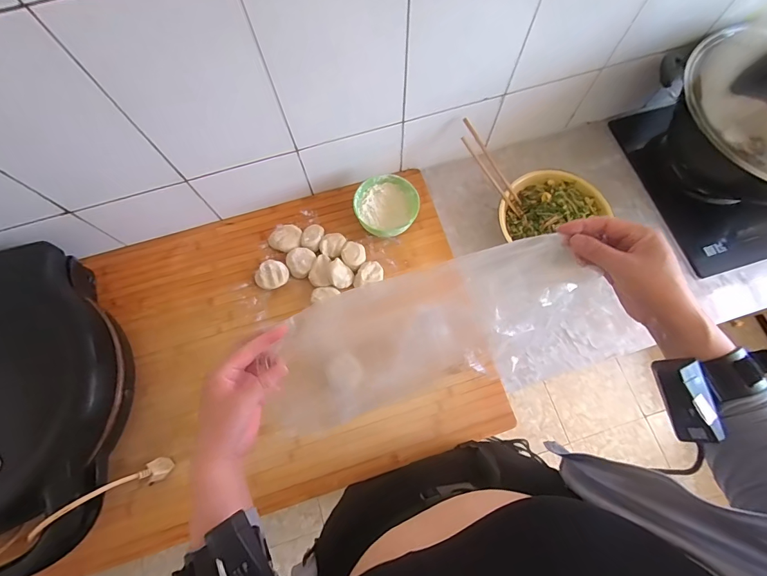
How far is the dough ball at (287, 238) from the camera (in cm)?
75.6
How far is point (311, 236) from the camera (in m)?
0.737
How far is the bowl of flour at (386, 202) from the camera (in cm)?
74.2
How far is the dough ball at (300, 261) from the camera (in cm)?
73.2
